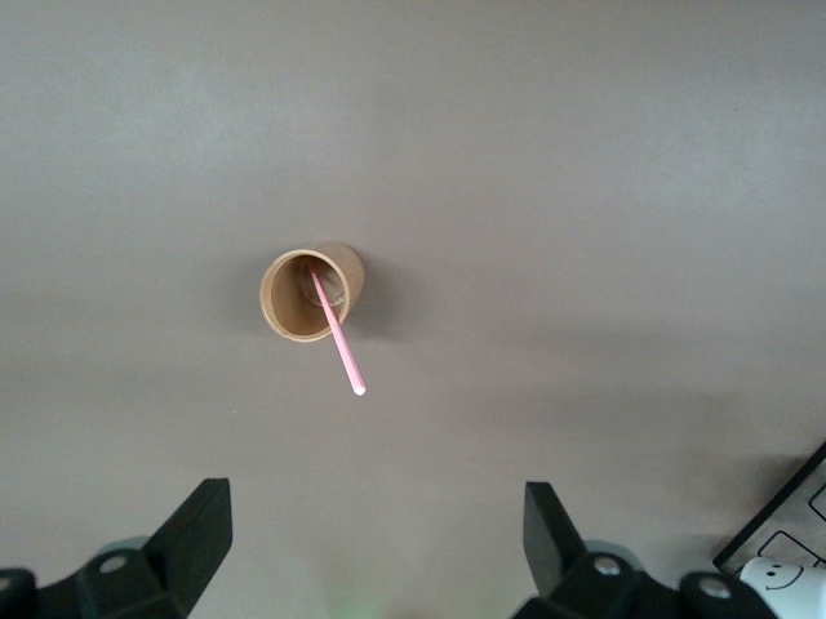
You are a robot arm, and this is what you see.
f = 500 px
[request] Sideways direction to move the gripper toward the tan cup @ column 292, row 297?
[reply] left
[request] Would the fingers be to the left of the chopstick @ column 338, row 338 in this picture? (yes/no)
[reply] No
